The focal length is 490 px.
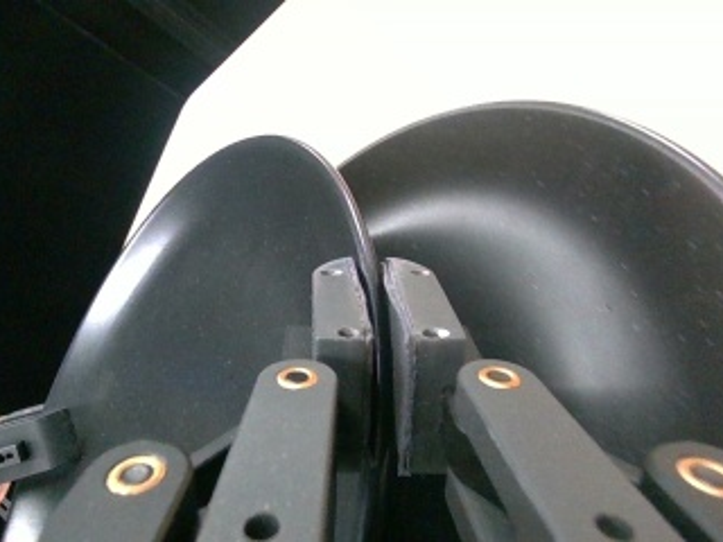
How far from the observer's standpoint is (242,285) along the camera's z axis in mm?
189

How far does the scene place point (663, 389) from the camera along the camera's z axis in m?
0.111

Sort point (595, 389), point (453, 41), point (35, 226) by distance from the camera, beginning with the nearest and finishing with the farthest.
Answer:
1. point (595, 389)
2. point (453, 41)
3. point (35, 226)

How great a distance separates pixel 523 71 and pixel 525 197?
3.45 inches

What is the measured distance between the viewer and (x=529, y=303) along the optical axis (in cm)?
14.2

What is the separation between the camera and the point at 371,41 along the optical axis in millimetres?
322

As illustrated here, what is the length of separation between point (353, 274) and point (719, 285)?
7.1 cm

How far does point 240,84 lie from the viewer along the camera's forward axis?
50.1cm

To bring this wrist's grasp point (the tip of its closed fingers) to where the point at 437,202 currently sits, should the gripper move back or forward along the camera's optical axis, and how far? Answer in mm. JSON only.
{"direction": "forward", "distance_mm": 59}

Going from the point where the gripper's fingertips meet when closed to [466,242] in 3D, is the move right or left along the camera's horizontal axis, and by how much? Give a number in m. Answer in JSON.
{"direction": "right", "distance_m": 0.032}

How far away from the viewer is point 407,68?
27.3cm

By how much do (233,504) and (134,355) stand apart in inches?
7.73

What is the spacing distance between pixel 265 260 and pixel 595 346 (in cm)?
11.2

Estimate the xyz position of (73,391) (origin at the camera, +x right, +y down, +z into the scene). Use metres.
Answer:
(-0.139, 0.058, 0.227)

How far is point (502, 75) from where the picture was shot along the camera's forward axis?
0.700 feet

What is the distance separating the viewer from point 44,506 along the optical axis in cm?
20.4

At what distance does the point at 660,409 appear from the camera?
105mm

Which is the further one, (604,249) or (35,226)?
(35,226)

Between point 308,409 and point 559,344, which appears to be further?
point 559,344

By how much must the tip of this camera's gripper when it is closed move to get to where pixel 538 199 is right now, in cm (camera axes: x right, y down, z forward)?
(4.9, -2.7, 2.9)

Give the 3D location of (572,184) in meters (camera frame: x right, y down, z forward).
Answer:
(0.055, -0.023, 0.131)

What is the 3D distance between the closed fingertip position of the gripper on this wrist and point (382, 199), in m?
0.082

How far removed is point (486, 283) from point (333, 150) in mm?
168

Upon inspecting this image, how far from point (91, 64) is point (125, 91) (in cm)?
7.1

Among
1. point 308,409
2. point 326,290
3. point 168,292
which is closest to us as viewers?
point 308,409

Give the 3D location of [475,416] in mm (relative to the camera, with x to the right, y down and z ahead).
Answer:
(15, 19, 64)
